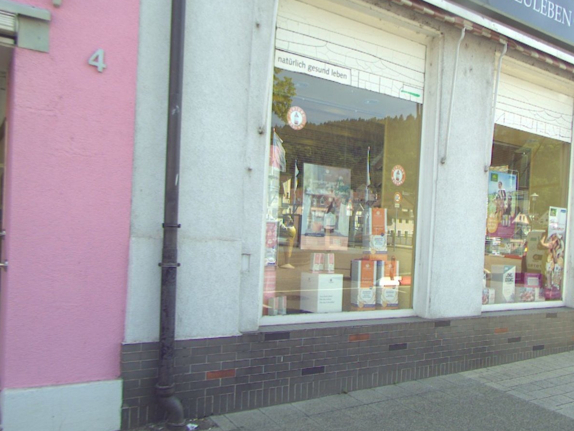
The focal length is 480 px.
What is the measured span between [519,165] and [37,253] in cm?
796

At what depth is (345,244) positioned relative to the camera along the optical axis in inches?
216

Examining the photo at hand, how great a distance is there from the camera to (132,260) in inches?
133

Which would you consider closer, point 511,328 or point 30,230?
point 30,230

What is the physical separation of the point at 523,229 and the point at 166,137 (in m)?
5.77

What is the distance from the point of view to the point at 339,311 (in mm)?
4575

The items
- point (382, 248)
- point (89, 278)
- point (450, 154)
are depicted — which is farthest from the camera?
point (382, 248)

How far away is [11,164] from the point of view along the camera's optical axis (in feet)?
10.00

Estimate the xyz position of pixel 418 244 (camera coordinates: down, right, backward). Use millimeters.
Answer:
(300, 1407, -5073)

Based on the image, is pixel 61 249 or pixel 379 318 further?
pixel 379 318

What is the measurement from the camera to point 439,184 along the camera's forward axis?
509cm

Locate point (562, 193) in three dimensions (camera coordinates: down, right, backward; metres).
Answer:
(-0.30, 3.83, -6.64)

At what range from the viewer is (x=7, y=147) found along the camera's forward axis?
3.04m

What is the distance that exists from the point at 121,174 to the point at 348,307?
2626 millimetres

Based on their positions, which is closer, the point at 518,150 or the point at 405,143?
the point at 405,143

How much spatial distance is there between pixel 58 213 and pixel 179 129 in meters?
1.06

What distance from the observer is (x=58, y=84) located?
10.5 ft

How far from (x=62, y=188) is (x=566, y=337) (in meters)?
6.36

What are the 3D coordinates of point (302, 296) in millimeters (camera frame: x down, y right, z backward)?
(803, 161, -4823)

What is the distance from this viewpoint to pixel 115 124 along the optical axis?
3385mm

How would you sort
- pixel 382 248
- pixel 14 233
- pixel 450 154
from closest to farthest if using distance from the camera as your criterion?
pixel 14 233 → pixel 450 154 → pixel 382 248

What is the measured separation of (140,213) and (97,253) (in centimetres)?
40

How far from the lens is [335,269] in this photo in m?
5.35
